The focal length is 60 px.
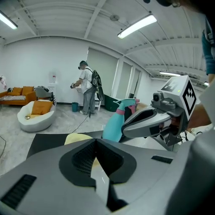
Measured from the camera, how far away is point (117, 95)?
11.803 feet

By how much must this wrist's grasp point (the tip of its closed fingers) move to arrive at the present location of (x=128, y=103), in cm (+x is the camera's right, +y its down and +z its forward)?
(8.7, -6.9, 11.9)

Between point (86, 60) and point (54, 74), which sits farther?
point (86, 60)

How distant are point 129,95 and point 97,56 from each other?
299.1cm

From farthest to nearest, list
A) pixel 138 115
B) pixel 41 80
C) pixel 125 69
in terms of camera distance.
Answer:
1. pixel 125 69
2. pixel 41 80
3. pixel 138 115

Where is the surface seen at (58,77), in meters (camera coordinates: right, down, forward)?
(-1.834, -1.152, 1.832)

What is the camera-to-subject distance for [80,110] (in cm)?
218.0

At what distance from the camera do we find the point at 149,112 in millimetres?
160

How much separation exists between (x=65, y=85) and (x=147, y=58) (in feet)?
13.549

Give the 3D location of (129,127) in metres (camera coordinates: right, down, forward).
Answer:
(0.048, 0.043, 0.133)

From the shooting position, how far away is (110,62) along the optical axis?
2734 mm

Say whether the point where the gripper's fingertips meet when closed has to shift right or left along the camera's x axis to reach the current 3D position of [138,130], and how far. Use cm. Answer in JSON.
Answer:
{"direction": "right", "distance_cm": 7.3}

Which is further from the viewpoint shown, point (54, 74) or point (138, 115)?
point (54, 74)

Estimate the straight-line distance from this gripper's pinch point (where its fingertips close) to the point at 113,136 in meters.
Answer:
0.155

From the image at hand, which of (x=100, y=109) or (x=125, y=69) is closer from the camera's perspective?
(x=100, y=109)

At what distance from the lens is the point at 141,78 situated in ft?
12.757

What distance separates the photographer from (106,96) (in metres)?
2.683

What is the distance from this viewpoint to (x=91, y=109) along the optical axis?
217.3cm

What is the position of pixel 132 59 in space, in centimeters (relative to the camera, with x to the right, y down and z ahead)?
(143.8, -252.6, 288.4)

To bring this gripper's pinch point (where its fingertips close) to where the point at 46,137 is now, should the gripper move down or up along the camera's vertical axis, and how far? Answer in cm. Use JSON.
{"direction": "down", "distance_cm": 7.3}

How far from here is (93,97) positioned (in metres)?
2.010

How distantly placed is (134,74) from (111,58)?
1.836m

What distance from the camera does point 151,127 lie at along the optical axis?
0.111 meters

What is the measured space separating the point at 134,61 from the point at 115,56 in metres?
1.081

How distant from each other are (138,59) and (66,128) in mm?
4541

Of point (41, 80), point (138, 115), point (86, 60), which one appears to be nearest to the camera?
point (138, 115)

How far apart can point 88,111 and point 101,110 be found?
0.610 m
